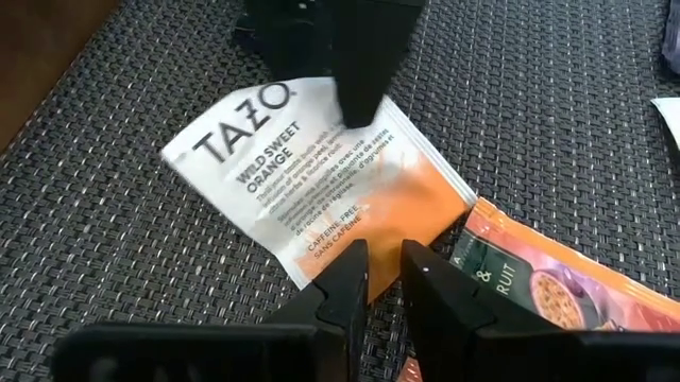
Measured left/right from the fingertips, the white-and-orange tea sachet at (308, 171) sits 2 centimeters left.
